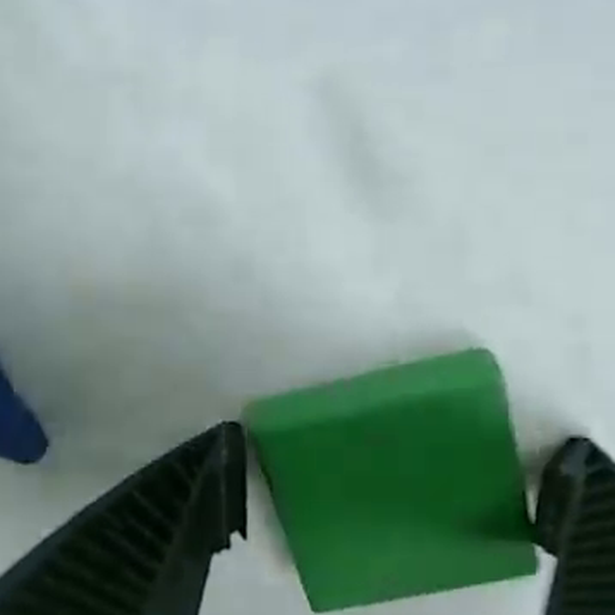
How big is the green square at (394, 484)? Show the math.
Real size ≈ 3.5 cm
Edge pixels: (277, 510), (517, 458)
Size in the image = √((517 − 277)² + (510 − 458)²) = 246 px
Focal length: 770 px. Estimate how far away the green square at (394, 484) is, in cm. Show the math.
Distance from the camera = focal length × real size / size in the image = 770 × 3.5 / 246 = 11.0 cm
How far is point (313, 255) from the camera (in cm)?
10.5
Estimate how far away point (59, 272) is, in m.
0.108
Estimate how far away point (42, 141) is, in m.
0.101
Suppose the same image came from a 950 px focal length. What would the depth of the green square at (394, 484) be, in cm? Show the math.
Distance from the camera = focal length × real size / size in the image = 950 × 3.5 / 246 = 13.5 cm
